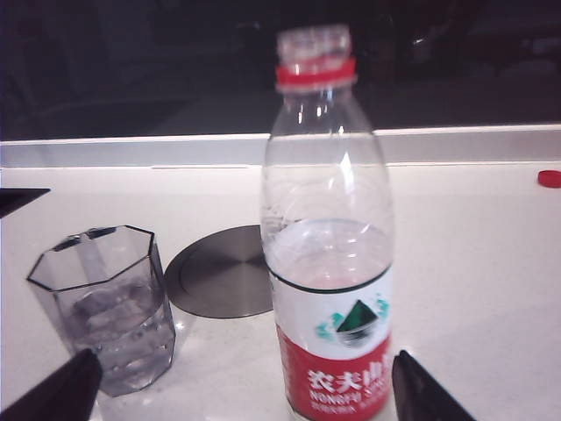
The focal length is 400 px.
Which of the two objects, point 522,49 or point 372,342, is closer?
point 372,342

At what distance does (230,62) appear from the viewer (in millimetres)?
667

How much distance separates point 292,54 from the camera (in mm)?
152

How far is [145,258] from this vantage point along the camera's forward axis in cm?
26.2

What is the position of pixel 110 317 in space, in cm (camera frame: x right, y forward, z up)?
(-11.0, 25.3, -6.9)

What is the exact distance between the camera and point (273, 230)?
17.6 cm

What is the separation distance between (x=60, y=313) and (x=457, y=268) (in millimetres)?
345

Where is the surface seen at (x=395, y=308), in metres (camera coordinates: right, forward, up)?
(0.097, 0.353, -0.088)

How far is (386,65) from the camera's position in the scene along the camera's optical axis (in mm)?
626

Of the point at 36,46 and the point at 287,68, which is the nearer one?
the point at 287,68

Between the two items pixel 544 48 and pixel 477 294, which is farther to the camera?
pixel 544 48

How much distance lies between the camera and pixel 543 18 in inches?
22.03

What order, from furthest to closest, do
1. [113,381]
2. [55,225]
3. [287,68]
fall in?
[55,225]
[113,381]
[287,68]

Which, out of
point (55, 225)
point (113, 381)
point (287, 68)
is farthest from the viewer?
point (55, 225)

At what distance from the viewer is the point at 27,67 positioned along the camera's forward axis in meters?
0.741

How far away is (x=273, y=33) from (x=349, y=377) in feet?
1.856

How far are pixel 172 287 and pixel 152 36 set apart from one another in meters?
0.467

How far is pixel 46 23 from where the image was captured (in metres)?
0.694

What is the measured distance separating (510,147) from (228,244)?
0.465m

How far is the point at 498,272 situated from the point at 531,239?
82mm

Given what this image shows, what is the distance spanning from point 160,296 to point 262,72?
1.580 ft

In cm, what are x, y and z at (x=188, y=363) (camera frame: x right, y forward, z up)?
(-7.6, 31.3, -12.1)

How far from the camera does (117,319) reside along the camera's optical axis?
0.257 meters
